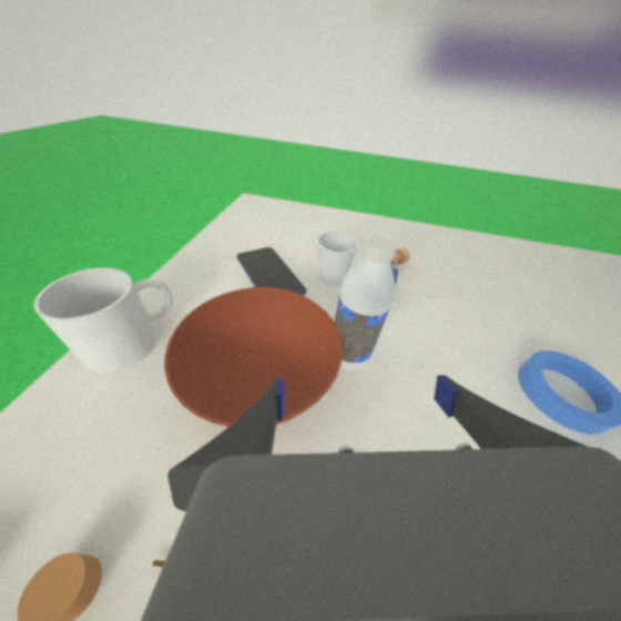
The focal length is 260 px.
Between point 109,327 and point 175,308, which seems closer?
point 109,327

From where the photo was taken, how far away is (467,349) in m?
0.396

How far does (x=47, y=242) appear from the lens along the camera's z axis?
1.734m

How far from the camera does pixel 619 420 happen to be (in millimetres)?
304

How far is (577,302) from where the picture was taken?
1.649 feet

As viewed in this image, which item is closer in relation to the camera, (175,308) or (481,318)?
(175,308)

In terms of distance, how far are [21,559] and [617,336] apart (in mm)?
791

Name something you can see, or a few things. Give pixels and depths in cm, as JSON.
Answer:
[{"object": "cup", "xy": [335, 261], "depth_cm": 43.5}, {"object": "bolt", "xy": [400, 256], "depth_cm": 53.0}, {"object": "phone", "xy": [270, 271], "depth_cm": 48.4}, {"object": "bottle", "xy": [366, 302], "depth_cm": 27.1}, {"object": "bowl", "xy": [252, 353], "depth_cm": 35.6}, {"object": "mug", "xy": [108, 328], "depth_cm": 28.4}]

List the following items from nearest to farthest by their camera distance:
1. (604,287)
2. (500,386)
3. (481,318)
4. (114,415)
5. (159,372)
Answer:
(114,415) < (159,372) < (500,386) < (481,318) < (604,287)

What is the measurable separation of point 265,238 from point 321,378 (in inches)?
14.97

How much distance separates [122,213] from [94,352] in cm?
233.3

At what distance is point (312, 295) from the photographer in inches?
17.99

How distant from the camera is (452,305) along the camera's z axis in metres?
0.467

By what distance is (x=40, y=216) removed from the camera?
1957 mm

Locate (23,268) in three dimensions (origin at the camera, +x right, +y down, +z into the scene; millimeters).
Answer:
(-1661, -241, 1529)

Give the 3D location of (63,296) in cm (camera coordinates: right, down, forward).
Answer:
(-28.7, -1.6, 30.7)

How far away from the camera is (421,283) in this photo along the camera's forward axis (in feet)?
1.665

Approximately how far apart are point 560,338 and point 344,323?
38.8 centimetres
